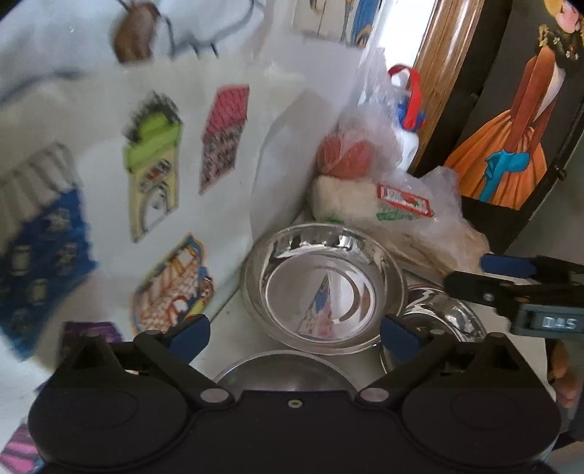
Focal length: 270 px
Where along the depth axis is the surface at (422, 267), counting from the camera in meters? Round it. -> 0.34
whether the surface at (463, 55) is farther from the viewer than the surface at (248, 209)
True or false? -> True
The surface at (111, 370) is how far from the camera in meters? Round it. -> 0.06
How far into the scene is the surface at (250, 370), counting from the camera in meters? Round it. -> 0.18
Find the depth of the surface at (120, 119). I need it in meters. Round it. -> 0.07
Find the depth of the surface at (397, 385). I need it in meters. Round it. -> 0.06
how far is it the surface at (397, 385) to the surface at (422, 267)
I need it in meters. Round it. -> 0.31
